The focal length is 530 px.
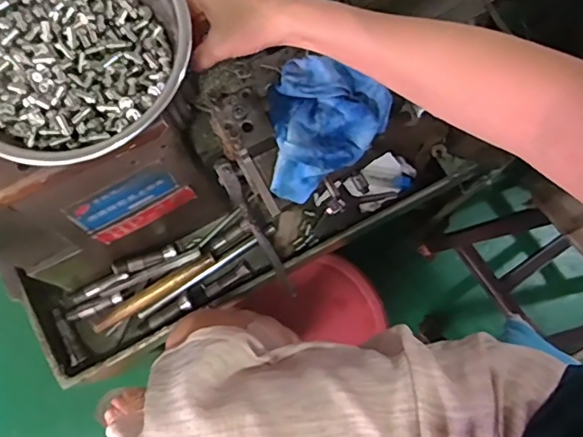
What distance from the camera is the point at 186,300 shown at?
65.2 centimetres

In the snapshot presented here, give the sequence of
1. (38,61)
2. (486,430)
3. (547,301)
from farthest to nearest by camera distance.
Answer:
(547,301), (486,430), (38,61)

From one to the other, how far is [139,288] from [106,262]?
53 mm

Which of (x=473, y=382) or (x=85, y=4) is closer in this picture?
(x=85, y=4)

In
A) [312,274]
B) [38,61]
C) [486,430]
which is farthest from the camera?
[312,274]

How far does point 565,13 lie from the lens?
0.95m

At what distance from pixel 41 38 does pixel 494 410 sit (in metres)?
0.44

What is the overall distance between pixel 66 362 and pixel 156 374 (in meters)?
0.20

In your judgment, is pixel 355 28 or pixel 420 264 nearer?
pixel 355 28

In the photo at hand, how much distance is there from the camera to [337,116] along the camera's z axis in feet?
1.54

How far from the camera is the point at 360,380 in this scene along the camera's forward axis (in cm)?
44.5

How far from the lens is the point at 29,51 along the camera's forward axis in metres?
0.37

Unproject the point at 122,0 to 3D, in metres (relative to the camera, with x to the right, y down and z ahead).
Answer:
(-0.127, -0.165, 0.407)

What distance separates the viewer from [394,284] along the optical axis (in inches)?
53.49

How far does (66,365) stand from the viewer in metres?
0.64

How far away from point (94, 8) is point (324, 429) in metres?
0.37

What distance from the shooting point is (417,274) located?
4.404 ft

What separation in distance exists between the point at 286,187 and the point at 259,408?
7.23 inches

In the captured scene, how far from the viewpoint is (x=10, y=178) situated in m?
0.41

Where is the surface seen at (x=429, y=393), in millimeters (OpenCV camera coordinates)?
(115, 146, 444)

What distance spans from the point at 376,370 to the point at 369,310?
504mm

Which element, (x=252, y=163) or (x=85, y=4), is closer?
(x=85, y=4)

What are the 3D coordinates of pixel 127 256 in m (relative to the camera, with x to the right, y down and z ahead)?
(-0.197, 0.046, 0.647)
